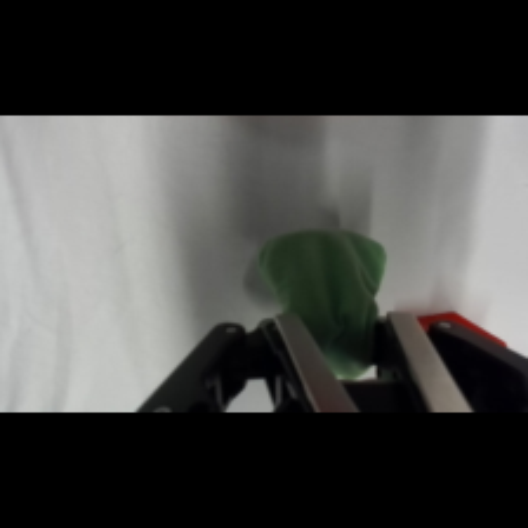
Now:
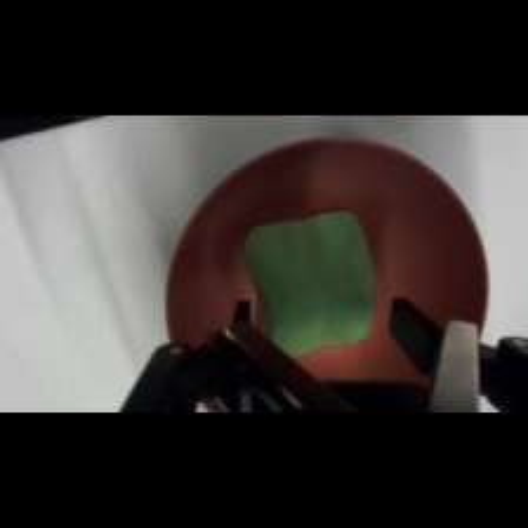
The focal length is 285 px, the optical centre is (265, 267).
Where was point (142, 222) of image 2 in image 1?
out of view
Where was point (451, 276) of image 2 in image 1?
out of view
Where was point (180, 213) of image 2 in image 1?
out of view
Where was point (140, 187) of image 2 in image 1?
out of view
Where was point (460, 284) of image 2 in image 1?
out of view
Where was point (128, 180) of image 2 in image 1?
out of view
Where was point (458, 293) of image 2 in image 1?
out of view
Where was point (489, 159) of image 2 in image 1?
out of view
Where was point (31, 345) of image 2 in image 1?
out of view
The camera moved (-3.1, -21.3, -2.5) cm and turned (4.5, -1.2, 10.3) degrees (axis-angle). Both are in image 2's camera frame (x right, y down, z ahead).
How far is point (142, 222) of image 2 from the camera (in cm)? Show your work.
Match in image 1: out of view, so can't triangulate
Depth by eye ≈ 19.4 cm
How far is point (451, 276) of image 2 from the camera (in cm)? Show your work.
Match in image 1: out of view, so can't triangulate
Depth by eye ≈ 17.0 cm
